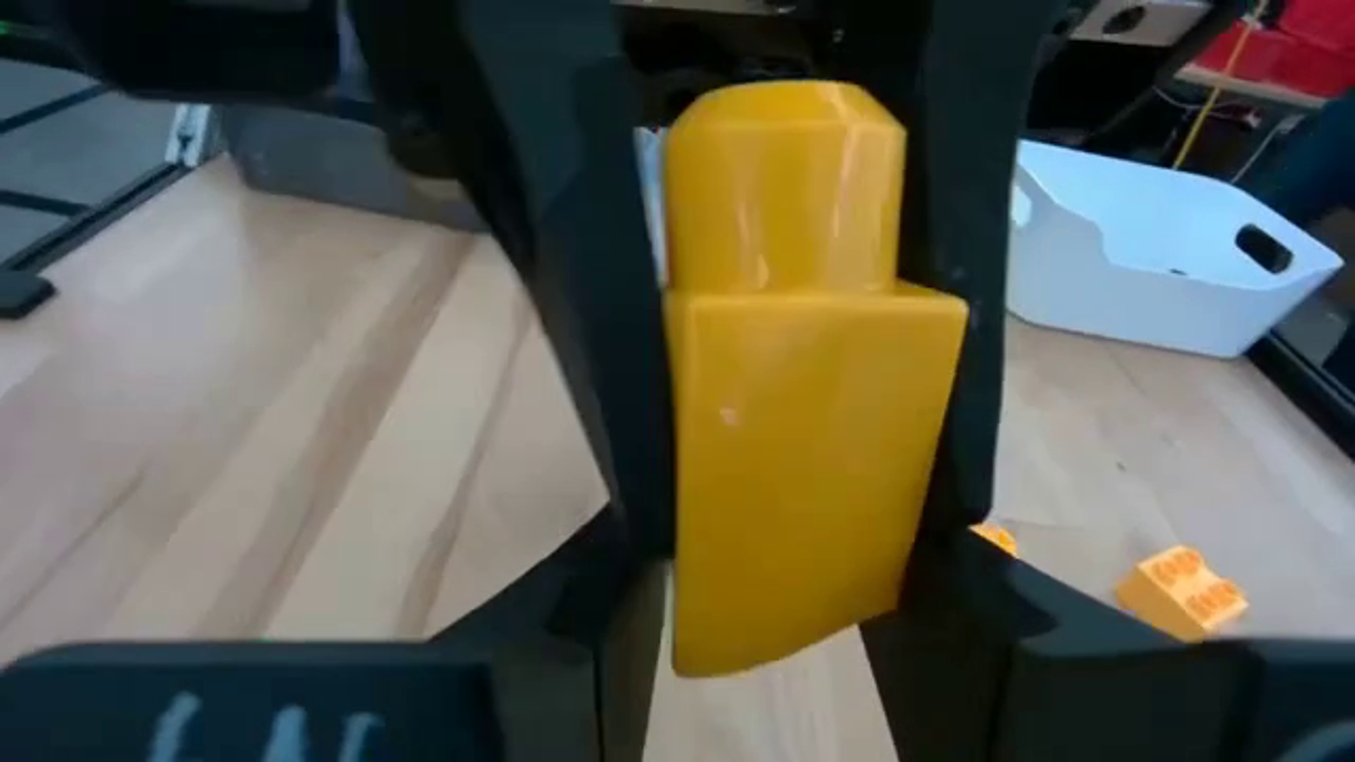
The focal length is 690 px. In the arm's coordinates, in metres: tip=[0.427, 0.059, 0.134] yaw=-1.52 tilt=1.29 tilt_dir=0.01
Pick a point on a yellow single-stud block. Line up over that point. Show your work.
Yellow single-stud block: pixel (1178, 595)
Where the gripper would land: (747, 502)
Gap right in the image ≈ 0.193 m
Gap up in the image ≈ 0.081 m, after correcting for the viewing angle (in raw pixels, the point is below the landing spot)
Image right, in the arm's axes = (cos(yaw), sin(yaw)) = (cos(-1.52), sin(-1.52)) = (0.051, -0.999)
Image up, in the arm's axes = (-sin(yaw), cos(yaw)) = (0.999, 0.051)
Move = gap right × image right + gap up × image up = 0.193 × (0.051, -0.999) + 0.081 × (0.999, 0.051) = (0.091, -0.189) m
Goal = tip + move = (0.427, 0.059) + (0.091, -0.189) = (0.518, -0.130) m
Length of the move = √(0.091² + (-0.189)²) = 0.210 m
Lined up before moving (within 0.02 m)? 0.210 ≥ 0.02, so no
